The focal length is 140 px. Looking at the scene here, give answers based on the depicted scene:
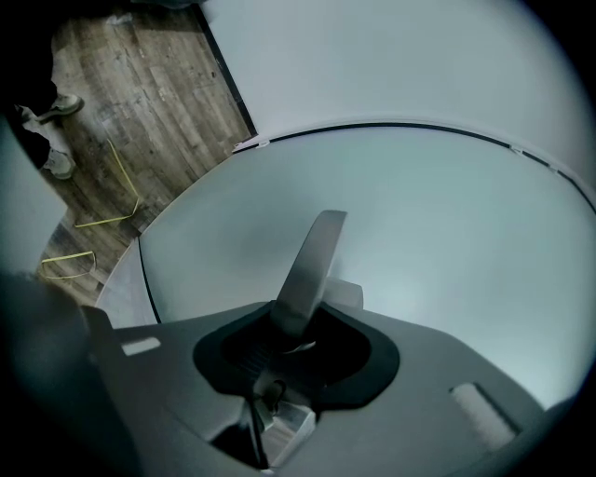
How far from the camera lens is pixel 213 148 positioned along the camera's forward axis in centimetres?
75.8

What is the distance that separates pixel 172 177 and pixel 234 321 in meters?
0.95

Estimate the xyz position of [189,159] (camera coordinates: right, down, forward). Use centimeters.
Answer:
(-65.4, -45.7, 65.5)

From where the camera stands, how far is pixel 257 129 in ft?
2.86

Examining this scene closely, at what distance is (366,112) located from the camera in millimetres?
470

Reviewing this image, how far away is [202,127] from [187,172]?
0.31 metres

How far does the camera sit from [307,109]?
0.61 metres

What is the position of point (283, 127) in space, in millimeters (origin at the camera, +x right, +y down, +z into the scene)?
(-98, -694, 763)

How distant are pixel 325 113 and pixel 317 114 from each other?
48 millimetres

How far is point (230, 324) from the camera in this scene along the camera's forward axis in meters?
0.06

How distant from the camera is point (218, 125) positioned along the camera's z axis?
0.73 metres

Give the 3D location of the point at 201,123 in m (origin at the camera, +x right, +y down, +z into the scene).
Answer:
(-0.609, -0.706, 0.633)

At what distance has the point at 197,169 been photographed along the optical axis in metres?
0.72

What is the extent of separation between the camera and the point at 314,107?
0.58 metres

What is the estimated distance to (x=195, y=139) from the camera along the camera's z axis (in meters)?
0.64
